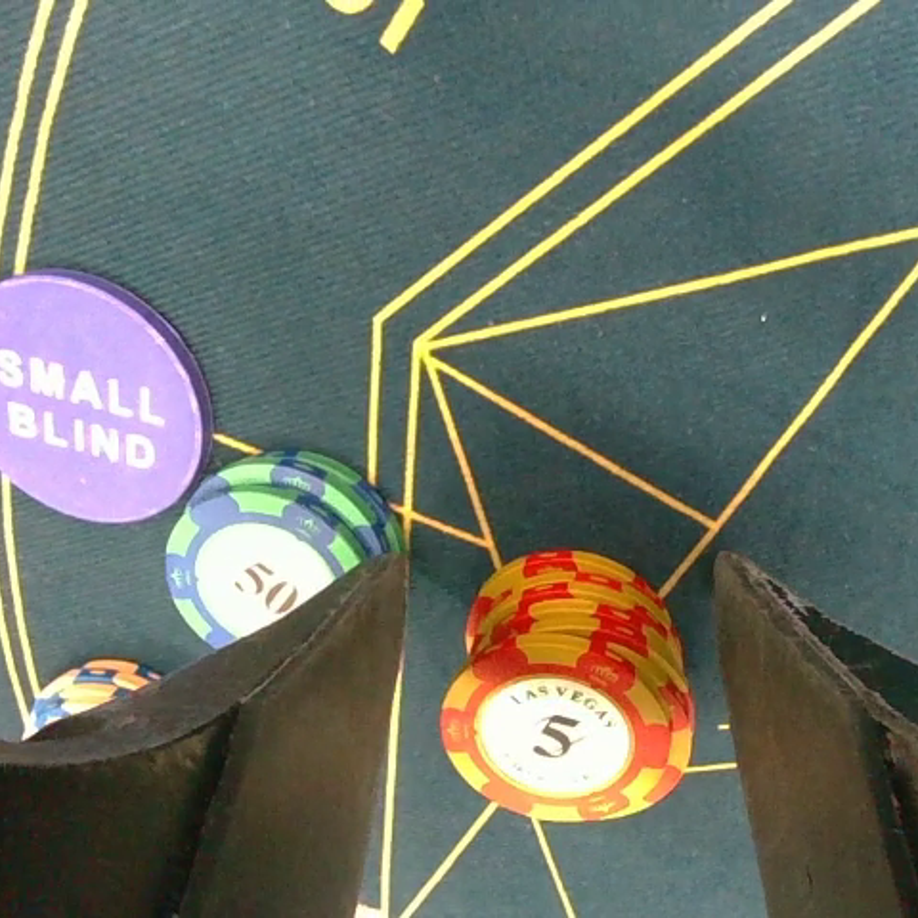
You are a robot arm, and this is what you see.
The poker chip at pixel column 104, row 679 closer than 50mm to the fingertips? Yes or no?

no

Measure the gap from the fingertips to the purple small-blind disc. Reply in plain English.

I estimate 94mm.

